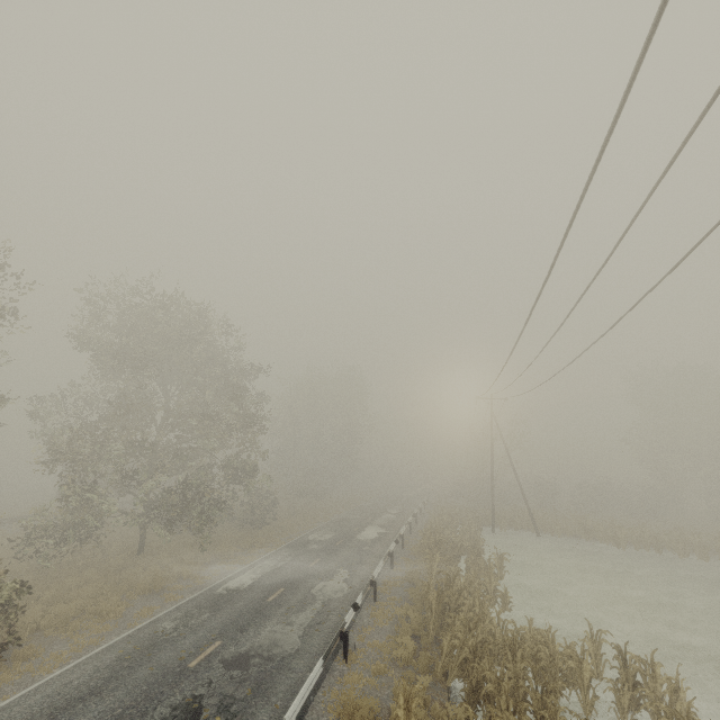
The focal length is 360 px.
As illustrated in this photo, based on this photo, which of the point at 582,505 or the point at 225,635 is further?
the point at 582,505

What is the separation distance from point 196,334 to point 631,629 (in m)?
27.1

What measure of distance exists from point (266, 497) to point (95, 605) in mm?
18296

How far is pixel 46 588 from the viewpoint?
1698 cm

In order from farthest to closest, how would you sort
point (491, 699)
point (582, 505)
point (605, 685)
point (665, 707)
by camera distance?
point (582, 505), point (605, 685), point (491, 699), point (665, 707)

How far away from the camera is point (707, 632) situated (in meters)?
15.1

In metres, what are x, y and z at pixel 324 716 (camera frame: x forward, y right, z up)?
(9.11, -0.90, -9.01)

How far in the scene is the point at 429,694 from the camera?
1008 cm

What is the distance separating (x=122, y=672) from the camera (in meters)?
10.3

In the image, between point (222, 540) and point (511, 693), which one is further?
point (222, 540)

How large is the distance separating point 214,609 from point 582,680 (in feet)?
42.5

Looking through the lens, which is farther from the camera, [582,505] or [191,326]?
[582,505]

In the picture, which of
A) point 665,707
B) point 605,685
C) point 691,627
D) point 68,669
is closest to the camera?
point 665,707

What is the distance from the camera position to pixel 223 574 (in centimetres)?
1953

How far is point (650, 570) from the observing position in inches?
899

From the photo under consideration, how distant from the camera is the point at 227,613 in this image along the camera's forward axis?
14156 millimetres

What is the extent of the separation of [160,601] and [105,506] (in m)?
5.46

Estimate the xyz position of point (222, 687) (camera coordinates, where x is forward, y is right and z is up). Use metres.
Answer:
(9.72, -3.72, -8.85)

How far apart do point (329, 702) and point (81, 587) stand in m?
15.2
